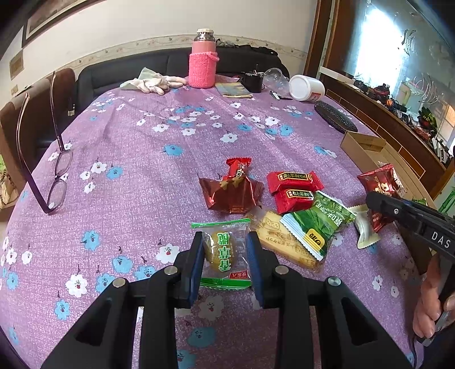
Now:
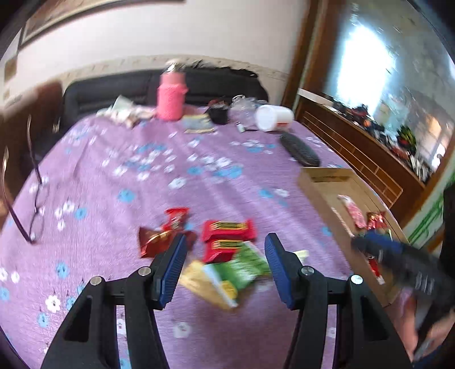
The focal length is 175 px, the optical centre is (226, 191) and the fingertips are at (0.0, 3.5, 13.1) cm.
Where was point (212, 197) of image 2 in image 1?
[270, 151]
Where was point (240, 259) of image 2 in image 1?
[322, 205]
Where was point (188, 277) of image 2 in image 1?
[265, 230]
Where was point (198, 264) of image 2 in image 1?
[273, 215]
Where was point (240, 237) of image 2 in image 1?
[309, 188]
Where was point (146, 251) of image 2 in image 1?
[214, 200]
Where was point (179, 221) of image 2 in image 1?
[243, 172]
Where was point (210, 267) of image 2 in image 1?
[289, 217]
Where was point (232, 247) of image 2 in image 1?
[306, 196]
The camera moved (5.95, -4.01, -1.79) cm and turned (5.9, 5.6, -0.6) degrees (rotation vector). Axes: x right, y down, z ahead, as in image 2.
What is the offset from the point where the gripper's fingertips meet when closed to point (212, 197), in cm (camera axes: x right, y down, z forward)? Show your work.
Match in image 1: (270, 151)
Lens distortion: small
Without the rotation = (270, 151) rotated by (-5.9, -5.6, 0.6) degrees = (252, 171)
Disparity in x = 252 - 212 = 40 px
Pixels from centre = 252 - 226 = 26 px
Depth = (focal length × move right - pixels from centre × move ahead) / disparity = (175 × 5.95 - 26 × (-1.79)) / 40 = (1041.25 - (-46.54)) / 40 = 1087.79 / 40 = 27.2 cm
Right of the camera = (x - centre x) × depth / focal length = (212 - 226) × 27.2 / 175 = -2.2 cm
Down from the camera = (y - centre y) × depth / focal length = (197 - 191) × 27.2 / 175 = 0.9 cm
Offset = (right, down, depth) - fingertips = (-2.2, 0.9, 27.2) - (0.0, 3.5, 13.1) = (-2.2, -2.6, 14.1) cm
Would closing now pinch that exact spot? no
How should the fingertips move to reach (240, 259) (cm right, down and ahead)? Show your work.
Match in image 1: (322, 205)
Lens distortion: too large to triangulate
Estimated depth ≈ 16.4 cm
Right of the camera ≈ 1.4 cm
Down from the camera ≈ 6.8 cm
Offset = (right, down, depth) - fingertips = (1.4, 6.8, 16.4) - (0.0, 3.5, 13.1) = (1.4, 3.3, 3.3) cm
Would closing now pinch that exact spot? no
